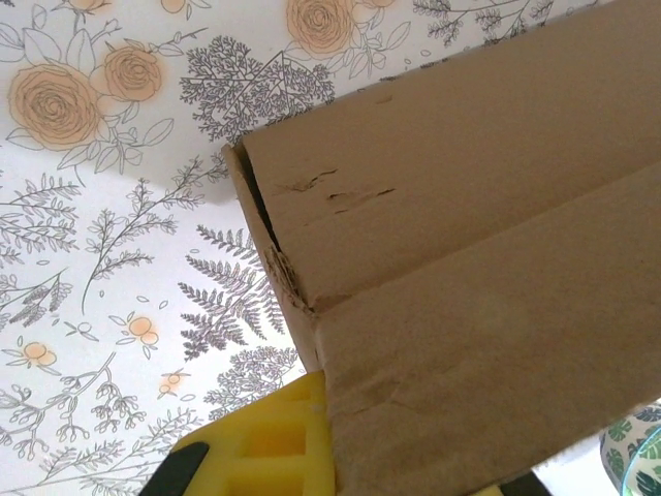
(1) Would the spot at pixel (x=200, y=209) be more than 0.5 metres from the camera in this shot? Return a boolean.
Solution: false
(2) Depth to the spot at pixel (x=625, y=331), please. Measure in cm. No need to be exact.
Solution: ~7 centimetres
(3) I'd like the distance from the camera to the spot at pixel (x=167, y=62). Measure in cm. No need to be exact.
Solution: ~21 centimetres
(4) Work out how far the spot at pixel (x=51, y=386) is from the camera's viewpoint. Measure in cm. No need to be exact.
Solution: ~24 centimetres
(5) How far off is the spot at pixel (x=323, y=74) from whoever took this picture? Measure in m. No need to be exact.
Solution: ~0.24 metres
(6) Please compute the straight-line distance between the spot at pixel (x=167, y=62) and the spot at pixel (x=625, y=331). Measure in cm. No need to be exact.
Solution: ~23 centimetres
